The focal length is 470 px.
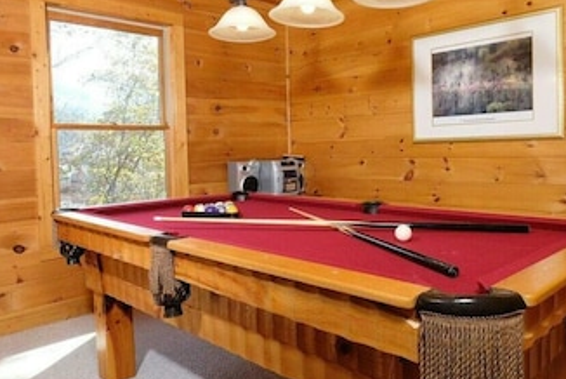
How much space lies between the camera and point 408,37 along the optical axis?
3.40 m

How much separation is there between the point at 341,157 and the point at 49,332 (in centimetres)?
242

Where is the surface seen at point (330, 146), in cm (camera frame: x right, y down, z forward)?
(42, -38, 403)

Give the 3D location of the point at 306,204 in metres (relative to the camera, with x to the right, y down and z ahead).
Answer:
(0.13, 0.07, 2.45)

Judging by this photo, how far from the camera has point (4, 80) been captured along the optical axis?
287cm

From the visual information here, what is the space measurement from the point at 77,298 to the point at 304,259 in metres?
2.46

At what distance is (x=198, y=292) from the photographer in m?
1.65

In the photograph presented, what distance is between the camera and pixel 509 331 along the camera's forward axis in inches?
33.2

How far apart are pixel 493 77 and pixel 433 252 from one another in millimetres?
2073

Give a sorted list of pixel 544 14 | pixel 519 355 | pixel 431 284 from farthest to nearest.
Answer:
1. pixel 544 14
2. pixel 431 284
3. pixel 519 355

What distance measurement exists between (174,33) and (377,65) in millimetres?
1592

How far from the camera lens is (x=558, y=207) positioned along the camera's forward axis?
110 inches

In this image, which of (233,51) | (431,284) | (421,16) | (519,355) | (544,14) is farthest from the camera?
(233,51)

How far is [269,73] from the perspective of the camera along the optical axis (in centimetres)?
422

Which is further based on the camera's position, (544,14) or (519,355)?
(544,14)

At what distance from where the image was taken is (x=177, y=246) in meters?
1.48

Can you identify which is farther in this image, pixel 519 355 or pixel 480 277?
pixel 480 277

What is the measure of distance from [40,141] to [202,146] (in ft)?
3.85

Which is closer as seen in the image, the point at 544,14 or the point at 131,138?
the point at 544,14

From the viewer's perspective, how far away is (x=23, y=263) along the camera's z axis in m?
3.00

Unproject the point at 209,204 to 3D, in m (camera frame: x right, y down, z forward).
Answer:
(-0.37, 0.07, 2.42)

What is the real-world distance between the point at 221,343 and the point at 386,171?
2.38 m

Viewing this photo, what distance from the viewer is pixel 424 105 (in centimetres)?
334
